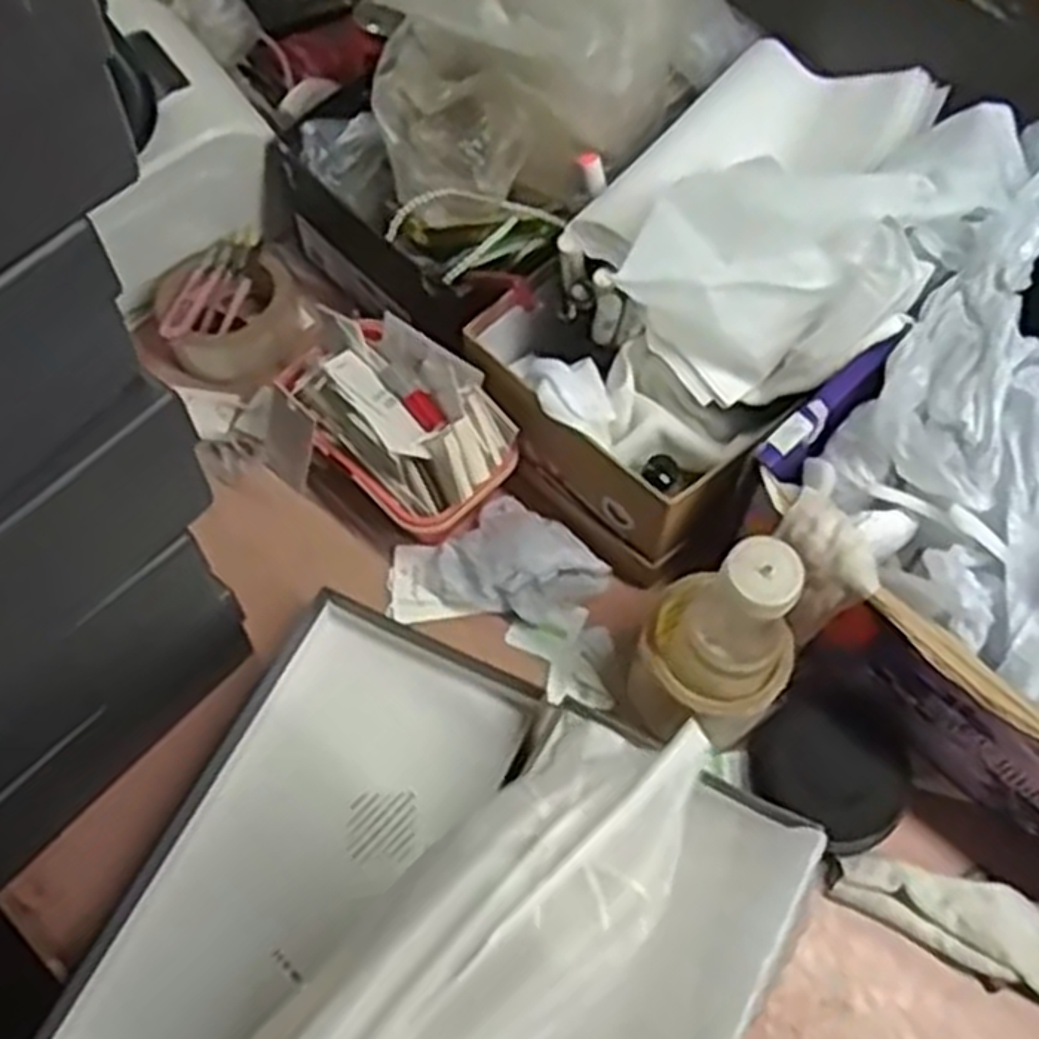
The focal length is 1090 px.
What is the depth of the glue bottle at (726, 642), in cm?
61.8
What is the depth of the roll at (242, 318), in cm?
82.3
